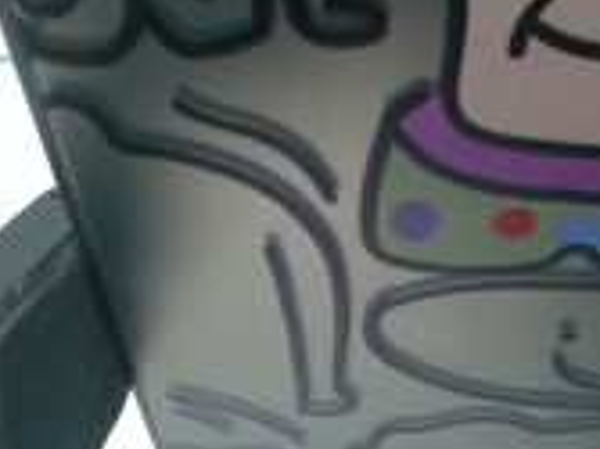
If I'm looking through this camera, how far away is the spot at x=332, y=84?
Around 54mm
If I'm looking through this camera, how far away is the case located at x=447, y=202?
Around 61mm
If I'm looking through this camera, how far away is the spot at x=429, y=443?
Around 86mm
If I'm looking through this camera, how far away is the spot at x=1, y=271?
Around 73mm
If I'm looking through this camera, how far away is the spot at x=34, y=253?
Around 75mm
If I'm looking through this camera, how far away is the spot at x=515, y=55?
Around 50mm
